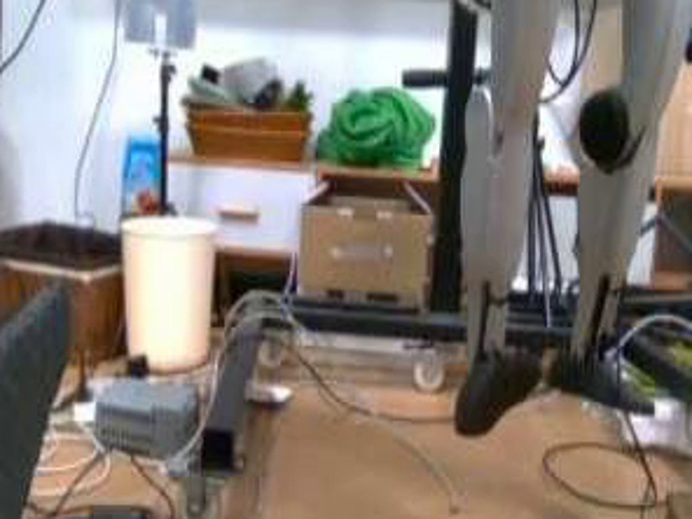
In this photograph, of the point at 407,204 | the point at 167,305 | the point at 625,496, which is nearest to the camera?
the point at 625,496

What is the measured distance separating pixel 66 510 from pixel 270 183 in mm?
1244

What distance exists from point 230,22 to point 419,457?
4.932 feet

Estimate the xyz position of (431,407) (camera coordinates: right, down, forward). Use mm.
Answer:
(209, 273, 1859)

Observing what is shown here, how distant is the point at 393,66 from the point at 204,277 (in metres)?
1.038

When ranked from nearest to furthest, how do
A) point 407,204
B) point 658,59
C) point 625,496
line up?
point 658,59, point 625,496, point 407,204

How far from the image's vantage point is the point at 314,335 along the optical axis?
2.157m

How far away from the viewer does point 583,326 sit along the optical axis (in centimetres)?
134.9

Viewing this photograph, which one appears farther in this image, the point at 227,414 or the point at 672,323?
the point at 672,323

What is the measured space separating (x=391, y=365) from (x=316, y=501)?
2.547ft

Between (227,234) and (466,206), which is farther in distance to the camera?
(227,234)

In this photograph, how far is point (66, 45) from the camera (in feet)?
8.702

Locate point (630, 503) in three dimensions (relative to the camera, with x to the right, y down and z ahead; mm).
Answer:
(553, 358, 1485)

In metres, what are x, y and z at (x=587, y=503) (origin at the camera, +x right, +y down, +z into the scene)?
(0.467, 0.355, 1.471)

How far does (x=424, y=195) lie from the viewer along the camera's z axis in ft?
7.784

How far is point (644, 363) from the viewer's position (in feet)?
6.089

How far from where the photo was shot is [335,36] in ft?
8.693

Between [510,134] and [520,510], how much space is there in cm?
57.2

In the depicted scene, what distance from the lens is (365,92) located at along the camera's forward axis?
8.077 ft

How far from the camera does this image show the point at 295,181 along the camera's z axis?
237.3 cm

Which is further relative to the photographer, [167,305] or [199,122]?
[199,122]

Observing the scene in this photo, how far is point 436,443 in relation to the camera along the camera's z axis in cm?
168.1

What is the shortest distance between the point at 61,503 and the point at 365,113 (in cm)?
141.7
